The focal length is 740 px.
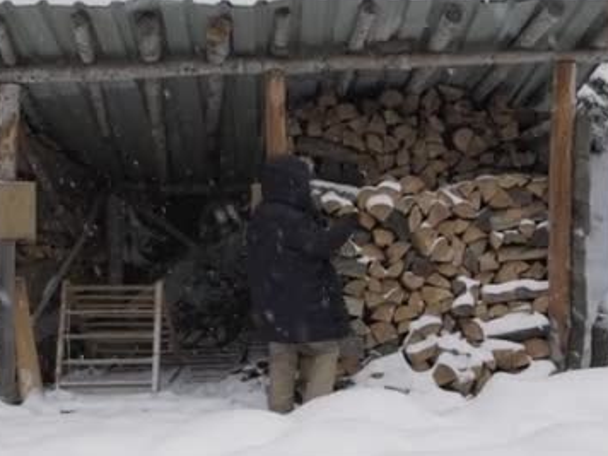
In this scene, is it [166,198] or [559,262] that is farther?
[166,198]

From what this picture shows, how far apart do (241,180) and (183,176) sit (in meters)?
0.70

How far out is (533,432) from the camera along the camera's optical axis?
12.5 feet

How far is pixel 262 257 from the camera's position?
4.46 metres

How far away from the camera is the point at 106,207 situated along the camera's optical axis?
8.56m

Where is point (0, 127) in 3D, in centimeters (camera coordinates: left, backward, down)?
(208, -499, -69)

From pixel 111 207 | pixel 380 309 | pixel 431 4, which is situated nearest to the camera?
pixel 431 4

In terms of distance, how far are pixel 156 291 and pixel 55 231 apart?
1.43m

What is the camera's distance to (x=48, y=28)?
4.46 meters

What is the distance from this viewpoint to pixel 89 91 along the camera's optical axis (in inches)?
220

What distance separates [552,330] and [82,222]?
192 inches

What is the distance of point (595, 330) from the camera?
4.96 meters

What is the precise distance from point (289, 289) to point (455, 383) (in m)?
1.38

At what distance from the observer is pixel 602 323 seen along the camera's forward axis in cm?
493

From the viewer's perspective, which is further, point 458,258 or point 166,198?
point 166,198

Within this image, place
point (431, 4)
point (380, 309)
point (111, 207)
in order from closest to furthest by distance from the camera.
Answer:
point (431, 4) < point (380, 309) < point (111, 207)

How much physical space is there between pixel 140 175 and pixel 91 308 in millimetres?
2073

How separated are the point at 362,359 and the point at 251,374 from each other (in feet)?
4.49

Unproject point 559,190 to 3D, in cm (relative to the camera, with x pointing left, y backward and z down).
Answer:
(-172, -506, -25)

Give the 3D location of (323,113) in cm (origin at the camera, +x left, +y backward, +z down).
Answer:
(-15, -559, -87)

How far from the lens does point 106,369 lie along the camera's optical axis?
6.60 metres

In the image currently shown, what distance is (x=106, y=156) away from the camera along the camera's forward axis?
731 cm

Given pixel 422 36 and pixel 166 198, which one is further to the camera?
pixel 166 198
